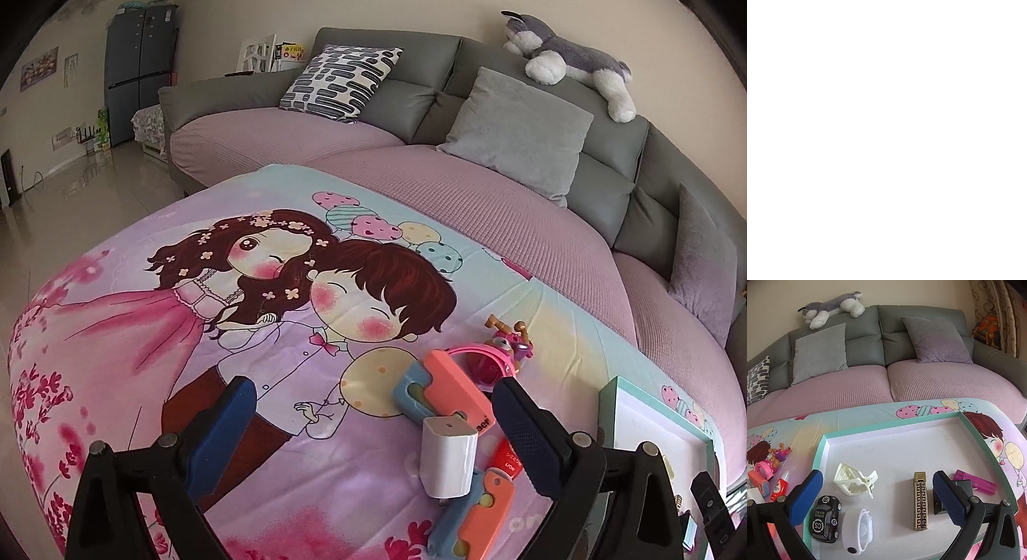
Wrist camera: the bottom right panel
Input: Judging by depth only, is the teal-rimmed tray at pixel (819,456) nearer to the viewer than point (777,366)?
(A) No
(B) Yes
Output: B
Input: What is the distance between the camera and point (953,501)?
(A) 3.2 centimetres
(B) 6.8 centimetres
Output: B
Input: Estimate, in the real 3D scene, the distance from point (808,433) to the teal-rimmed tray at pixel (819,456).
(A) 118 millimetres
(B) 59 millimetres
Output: A
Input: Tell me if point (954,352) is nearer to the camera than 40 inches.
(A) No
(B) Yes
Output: B
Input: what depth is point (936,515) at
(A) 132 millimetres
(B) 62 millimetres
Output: A
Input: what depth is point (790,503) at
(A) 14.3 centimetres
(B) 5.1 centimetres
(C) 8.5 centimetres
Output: B
